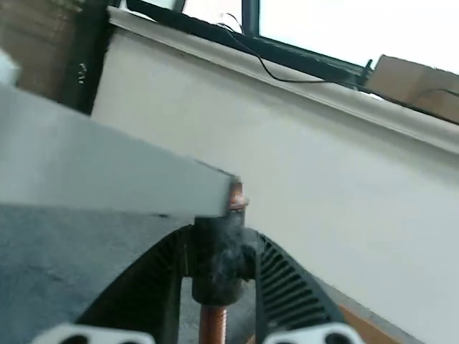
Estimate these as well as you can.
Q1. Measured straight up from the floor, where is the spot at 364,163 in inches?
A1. 7.3 in.

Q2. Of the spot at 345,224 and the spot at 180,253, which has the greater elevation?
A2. The spot at 180,253.

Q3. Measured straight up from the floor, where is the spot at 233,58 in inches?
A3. 10.3 in.

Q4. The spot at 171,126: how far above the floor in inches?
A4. 4.2 in.

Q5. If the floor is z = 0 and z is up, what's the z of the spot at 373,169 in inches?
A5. 7.2 in.

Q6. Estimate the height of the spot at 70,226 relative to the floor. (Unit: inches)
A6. 0.0 in.

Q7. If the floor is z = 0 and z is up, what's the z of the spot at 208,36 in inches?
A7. 11.1 in.

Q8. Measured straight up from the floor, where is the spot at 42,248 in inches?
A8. 0.0 in.

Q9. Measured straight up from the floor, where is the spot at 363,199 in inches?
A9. 5.4 in.

